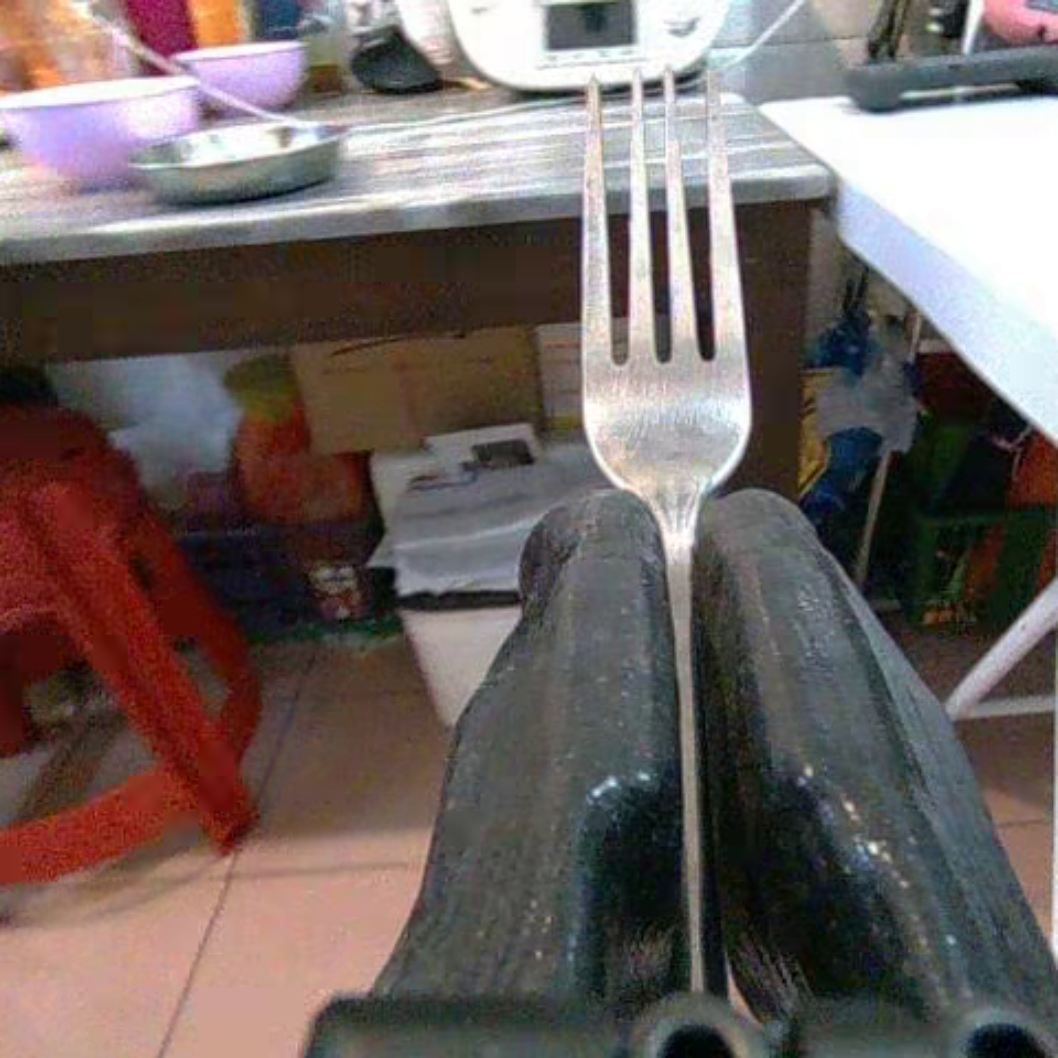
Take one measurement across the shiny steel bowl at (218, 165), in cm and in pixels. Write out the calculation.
Real size ~ 13.7 cm
Edges: (141, 176), (340, 148)
Size in pixels = sqrt((340 - 141)**2 + (176 - 148)**2) = 201 px
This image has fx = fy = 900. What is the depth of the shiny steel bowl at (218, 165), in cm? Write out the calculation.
Distance = focal length * real size / size in pixels = 900 * 13.7 / 201 = 61.3 cm
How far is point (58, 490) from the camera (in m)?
0.845
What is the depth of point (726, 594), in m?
0.076
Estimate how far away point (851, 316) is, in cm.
101.3
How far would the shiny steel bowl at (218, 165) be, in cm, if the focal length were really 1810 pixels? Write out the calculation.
Distance = focal length * real size / size in pixels = 1810 * 13.7 / 201 = 123.4 cm
